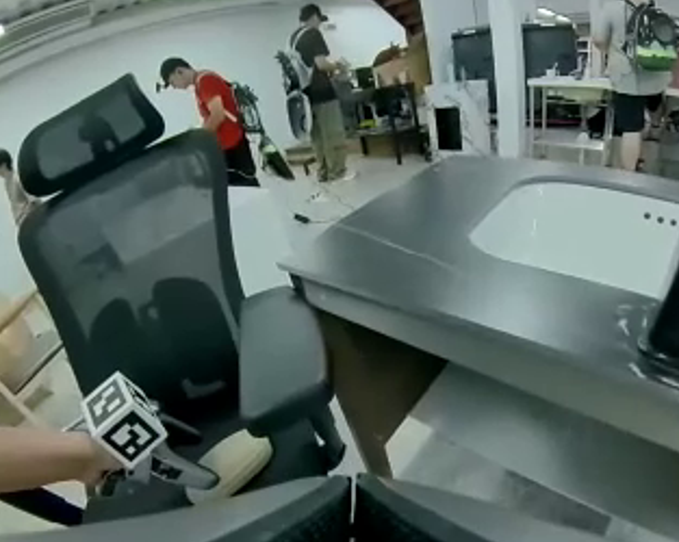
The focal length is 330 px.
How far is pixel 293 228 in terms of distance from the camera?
2.730 metres

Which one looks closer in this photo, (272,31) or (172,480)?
(172,480)

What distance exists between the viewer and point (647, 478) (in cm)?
44.3

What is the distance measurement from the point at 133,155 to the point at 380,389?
2.370ft

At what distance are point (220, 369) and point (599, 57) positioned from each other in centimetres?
358.3

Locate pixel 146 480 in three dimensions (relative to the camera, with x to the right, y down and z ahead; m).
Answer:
(-0.246, 0.252, 0.327)

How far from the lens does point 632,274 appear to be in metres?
0.271

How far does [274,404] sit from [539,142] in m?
3.349

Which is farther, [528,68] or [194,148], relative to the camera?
[528,68]

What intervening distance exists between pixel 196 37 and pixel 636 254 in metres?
5.390

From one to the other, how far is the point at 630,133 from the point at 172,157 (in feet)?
9.752

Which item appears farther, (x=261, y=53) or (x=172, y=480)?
(x=261, y=53)

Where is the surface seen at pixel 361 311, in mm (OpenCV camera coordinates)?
(23, 43, 348)

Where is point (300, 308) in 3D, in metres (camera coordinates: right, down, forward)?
(-0.043, 0.041, 0.354)

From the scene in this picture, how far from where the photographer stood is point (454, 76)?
3.087 m

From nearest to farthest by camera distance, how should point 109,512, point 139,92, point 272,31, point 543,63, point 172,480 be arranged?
point 172,480
point 109,512
point 139,92
point 543,63
point 272,31

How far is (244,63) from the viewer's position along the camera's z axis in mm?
4465

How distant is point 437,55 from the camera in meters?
3.395

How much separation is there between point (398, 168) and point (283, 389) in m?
3.587

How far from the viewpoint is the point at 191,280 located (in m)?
0.639

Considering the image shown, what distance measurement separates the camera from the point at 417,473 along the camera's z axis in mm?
837

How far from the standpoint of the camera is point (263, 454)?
0.483 meters

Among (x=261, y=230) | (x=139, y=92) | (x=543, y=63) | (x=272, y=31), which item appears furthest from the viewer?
(x=272, y=31)
